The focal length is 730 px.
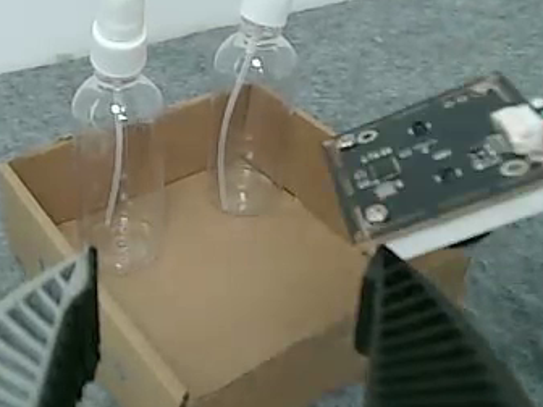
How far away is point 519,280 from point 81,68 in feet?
0.980

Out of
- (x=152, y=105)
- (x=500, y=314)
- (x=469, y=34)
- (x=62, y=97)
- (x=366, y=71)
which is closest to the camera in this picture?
(x=152, y=105)

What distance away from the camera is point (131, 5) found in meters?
0.259

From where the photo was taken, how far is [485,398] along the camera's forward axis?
0.094m

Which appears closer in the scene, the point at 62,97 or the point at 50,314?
the point at 50,314

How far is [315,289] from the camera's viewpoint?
351 mm

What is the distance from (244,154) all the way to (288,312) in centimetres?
8.3

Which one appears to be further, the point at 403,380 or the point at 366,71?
the point at 366,71

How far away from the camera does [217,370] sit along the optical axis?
1.014 feet

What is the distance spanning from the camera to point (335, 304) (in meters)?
0.345

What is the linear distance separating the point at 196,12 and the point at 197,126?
7.05 inches

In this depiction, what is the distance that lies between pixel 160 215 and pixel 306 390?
110mm

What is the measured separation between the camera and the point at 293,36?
553mm

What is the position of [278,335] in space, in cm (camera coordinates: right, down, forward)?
(0.3, 5.7, 32.8)

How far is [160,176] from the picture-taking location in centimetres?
33.7

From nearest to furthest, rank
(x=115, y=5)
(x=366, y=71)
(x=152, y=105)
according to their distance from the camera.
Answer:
(x=115, y=5)
(x=152, y=105)
(x=366, y=71)

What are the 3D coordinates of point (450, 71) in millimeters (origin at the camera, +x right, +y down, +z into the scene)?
(125, -94, 532)

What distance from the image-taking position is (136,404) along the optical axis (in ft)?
0.880

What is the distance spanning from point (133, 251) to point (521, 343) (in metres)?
0.176

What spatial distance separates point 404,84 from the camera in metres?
0.512

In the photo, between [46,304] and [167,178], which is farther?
[167,178]

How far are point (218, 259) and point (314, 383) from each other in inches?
3.53

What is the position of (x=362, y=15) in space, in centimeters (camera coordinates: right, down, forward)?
(7.4, -15.2, 59.4)
